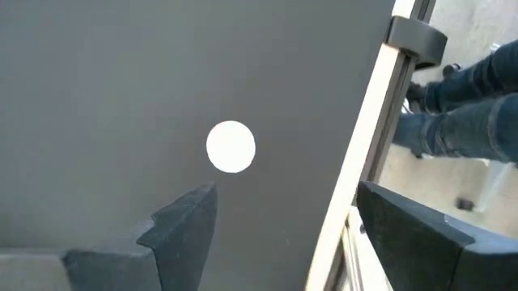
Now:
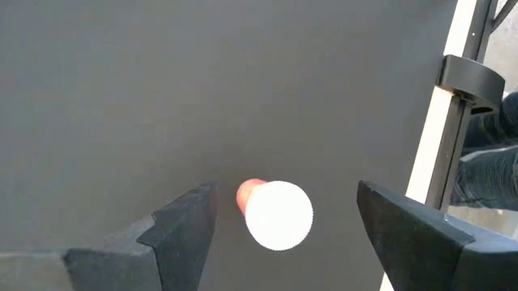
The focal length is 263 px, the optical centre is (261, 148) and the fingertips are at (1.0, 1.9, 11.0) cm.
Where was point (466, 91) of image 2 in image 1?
[411, 49]
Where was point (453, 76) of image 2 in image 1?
[399, 36]
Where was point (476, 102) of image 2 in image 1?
[419, 58]
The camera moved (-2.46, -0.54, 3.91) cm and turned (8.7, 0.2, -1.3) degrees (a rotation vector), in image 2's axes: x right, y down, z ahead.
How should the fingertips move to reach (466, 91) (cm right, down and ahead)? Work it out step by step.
In image 1: (411, 49)
Lens distortion: small
With the camera's turn undone = (411, 49) rotated by (-8.7, -0.2, 1.3) degrees = (405, 96)
Disparity in x = 405 - 466 = -61 px
Pixels from centre = 405 - 261 = 144 px
Depth = (focal length × move right - pixels from centre × move ahead) / disparity = (263 × (-2.46) - 144 × 3.91) / (-61) = (-646.98 - 563.04) / (-61) = -1210.02 / (-61) = 19.8 cm
Right of the camera ≈ 15.7 cm
Down from the camera ≈ -4.3 cm
Offset = (right, down, depth) - fingertips = (15.7, -4.3, 19.8) - (1.0, 1.9, 11.0) = (14.7, -6.2, 8.8) cm
Would closing now pinch that exact spot? no
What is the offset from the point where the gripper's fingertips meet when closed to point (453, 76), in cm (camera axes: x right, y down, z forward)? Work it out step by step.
In image 1: (399, 36)
Lens distortion: small
With the camera's turn undone = (399, 36) rotated by (-8.7, -0.2, 1.3) degrees = (393, 84)
Disparity in x = 393 - 453 = -60 px
Pixels from centre = 393 - 261 = 132 px
Depth = (focal length × move right - pixels from centre × move ahead) / disparity = (263 × (-2.46) - 132 × 3.91) / (-60) = (-646.98 - 516.12) / (-60) = -1163.1 / (-60) = 19.4 cm
Right of the camera ≈ 14.4 cm
Down from the camera ≈ -5.4 cm
Offset = (right, down, depth) - fingertips = (14.4, -5.4, 19.4) - (1.0, 1.9, 11.0) = (13.4, -7.3, 8.4) cm
Would closing now pinch that exact spot? no
